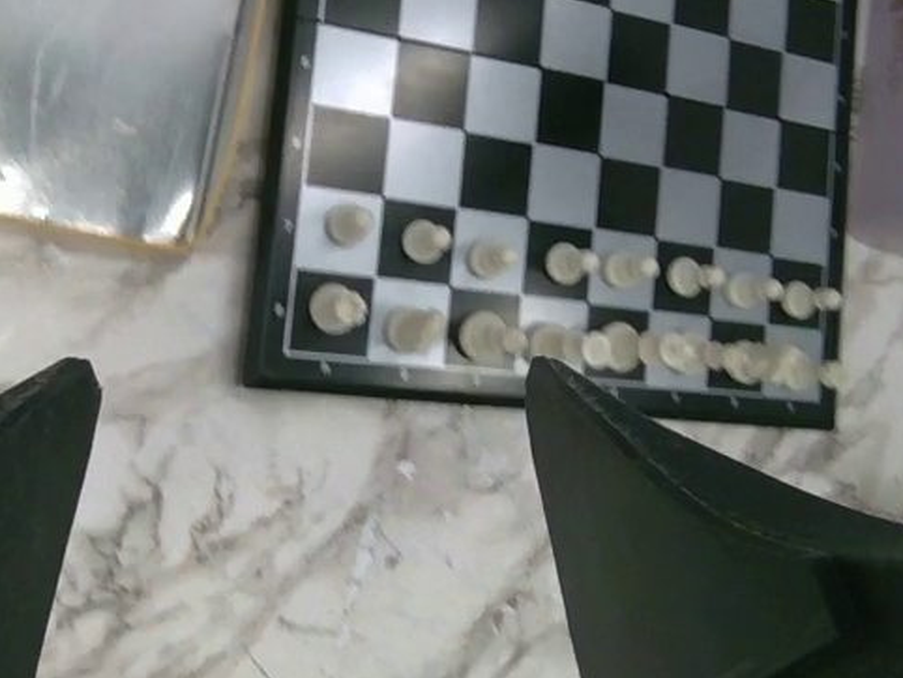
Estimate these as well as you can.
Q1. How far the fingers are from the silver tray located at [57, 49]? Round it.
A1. The gap is 8 inches.

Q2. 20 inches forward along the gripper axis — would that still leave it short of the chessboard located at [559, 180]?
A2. No.

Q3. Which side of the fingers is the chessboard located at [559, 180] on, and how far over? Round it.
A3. Maybe 4 inches to the right.

